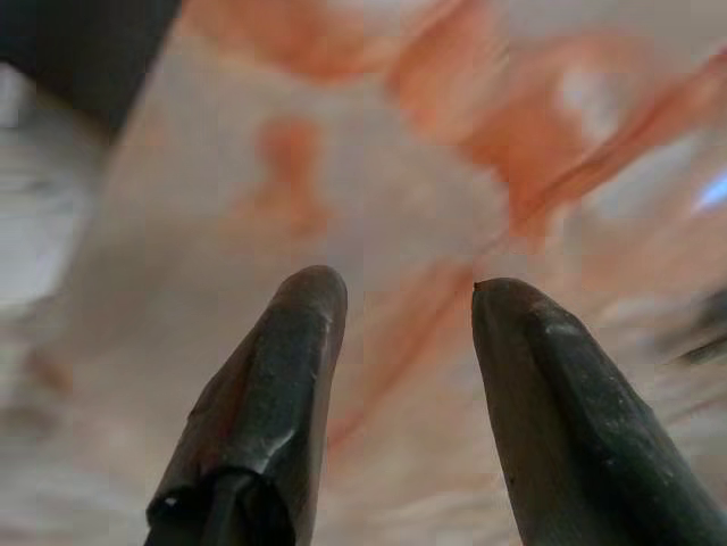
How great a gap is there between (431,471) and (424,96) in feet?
0.601

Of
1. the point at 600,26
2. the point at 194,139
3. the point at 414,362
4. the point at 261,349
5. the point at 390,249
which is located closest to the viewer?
the point at 261,349

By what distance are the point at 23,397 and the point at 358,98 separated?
0.211 metres

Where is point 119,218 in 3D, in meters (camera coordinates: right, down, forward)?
(-0.082, -0.016, 0.155)

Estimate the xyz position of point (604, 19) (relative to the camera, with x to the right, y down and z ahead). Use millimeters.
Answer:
(63, -63, 116)

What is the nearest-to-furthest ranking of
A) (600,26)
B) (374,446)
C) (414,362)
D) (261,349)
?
(261,349) < (600,26) < (414,362) < (374,446)

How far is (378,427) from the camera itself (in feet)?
0.686

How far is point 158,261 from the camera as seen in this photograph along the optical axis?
16.3 cm

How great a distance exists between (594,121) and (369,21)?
2.78 inches

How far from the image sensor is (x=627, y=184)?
14.3 centimetres

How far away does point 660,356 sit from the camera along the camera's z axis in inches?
7.20

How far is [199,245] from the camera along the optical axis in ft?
0.521

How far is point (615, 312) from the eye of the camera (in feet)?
0.560

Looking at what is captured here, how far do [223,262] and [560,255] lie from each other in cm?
11.9

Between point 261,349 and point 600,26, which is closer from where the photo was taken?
point 261,349

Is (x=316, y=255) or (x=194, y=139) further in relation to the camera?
(x=316, y=255)

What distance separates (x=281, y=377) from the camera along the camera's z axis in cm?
6.0

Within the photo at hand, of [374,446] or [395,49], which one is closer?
[395,49]

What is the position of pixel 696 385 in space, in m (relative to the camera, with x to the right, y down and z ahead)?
(0.143, 0.050, 0.192)

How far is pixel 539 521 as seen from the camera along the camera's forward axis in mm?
63

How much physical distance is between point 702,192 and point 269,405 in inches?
6.04

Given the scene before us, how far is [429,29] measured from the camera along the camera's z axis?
0.119 m

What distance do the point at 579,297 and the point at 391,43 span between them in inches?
4.40
